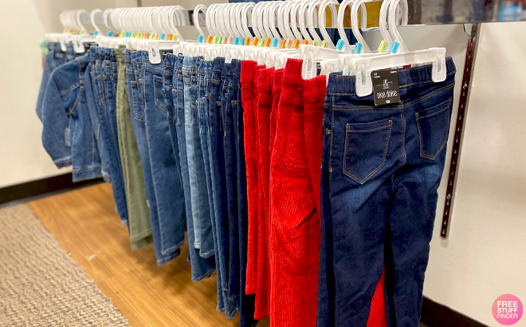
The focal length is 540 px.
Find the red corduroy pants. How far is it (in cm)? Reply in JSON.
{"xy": [249, 171], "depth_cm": 109.4}
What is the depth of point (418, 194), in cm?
99.5
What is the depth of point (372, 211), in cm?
96.1
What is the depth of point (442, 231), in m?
1.355
